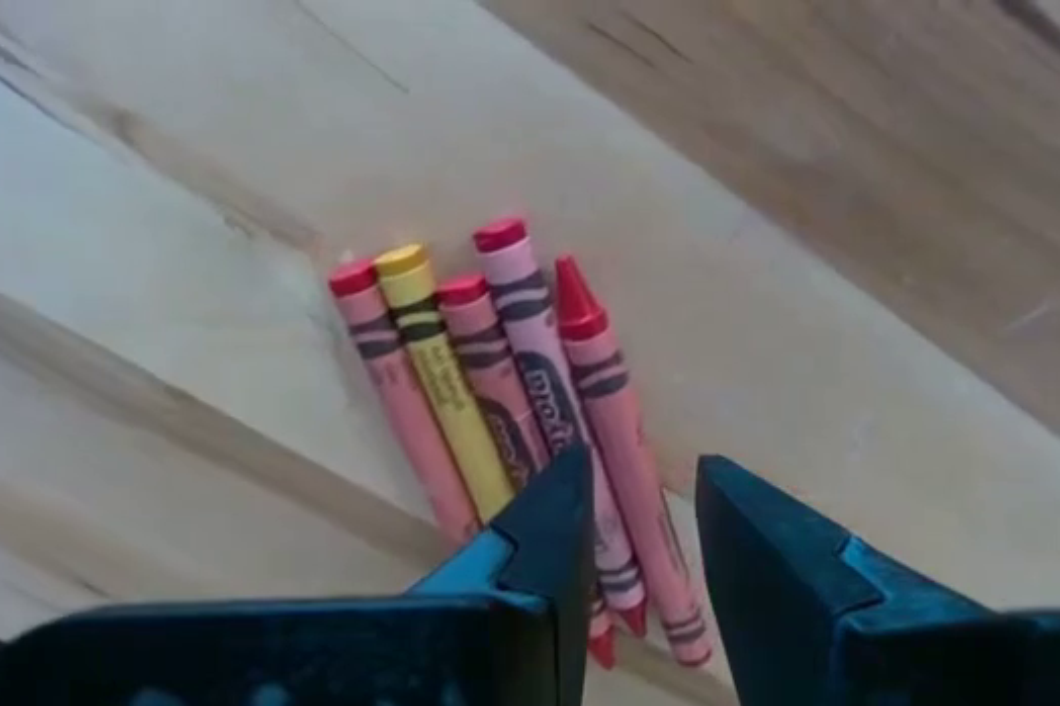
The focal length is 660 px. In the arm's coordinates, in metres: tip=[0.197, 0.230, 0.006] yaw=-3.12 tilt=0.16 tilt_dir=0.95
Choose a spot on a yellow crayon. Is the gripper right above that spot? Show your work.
Yellow crayon: pixel (405, 270)
Going straight down, the gripper lands at: (662, 428)
Gap right in the image ≈ -0.043 m
Gap up in the image ≈ 0.032 m
Image right, in the arm's axes = (cos(yaw), sin(yaw)) = (cos(-3.12), sin(-3.12)) = (-1.000, -0.022)
Image up, in the arm's axes = (-sin(yaw), cos(yaw)) = (0.022, -1.000)
Move = gap right * image right + gap up * image up = -0.043 * (-1.000, -0.022) + 0.032 * (0.022, -1.000) = (0.044, -0.031) m
Target = tip + move = (0.197, 0.230) + (0.044, -0.031) = (0.241, 0.199) m
Length of the move = sqrt(0.044^2 + (-0.031)^2) = 0.054 m
Lined up (within 0.02 m)? 0.054 >= 0.02, so no
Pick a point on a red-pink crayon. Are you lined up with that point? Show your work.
Red-pink crayon: pixel (601, 381)
Going straight down, the gripper lands at: (662, 428)
Gap right in the image ≈ -0.012 m
Gap up in the image ≈ 0.013 m
Image right, in the arm's axes = (cos(yaw), sin(yaw)) = (cos(-3.12), sin(-3.12)) = (-1.000, -0.022)
Image up, in the arm's axes = (-sin(yaw), cos(yaw)) = (0.022, -1.000)
Move = gap right * image right + gap up * image up = -0.012 * (-1.000, -0.022) + 0.013 * (0.022, -1.000) = (0.012, -0.013) m
Target = tip + move = (0.197, 0.230) + (0.012, -0.013) = (0.209, 0.217) m
Length of the move = sqrt(0.012^2 + (-0.013)^2) = 0.018 m
Lined up (within 0.02 m)? 0.018 < 0.02, so yes
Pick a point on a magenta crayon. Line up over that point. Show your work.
Magenta crayon: pixel (516, 282)
Going straight down, the gripper lands at: (662, 428)
Gap right in the image ≈ -0.025 m
Gap up in the image ≈ 0.030 m
Image right, in the arm's axes = (cos(yaw), sin(yaw)) = (cos(-3.12), sin(-3.12)) = (-1.000, -0.022)
Image up, in the arm's axes = (-sin(yaw), cos(yaw)) = (0.022, -1.000)
Move = gap right * image right + gap up * image up = -0.025 * (-1.000, -0.022) + 0.030 * (0.022, -1.000) = (0.026, -0.029) m
Target = tip + move = (0.197, 0.230) + (0.026, -0.029) = (0.223, 0.201) m
Length of the move = sqrt(0.026^2 + (-0.029)^2) = 0.039 m
Lined up already (within 0.02 m)? 0.039 >= 0.02, so no
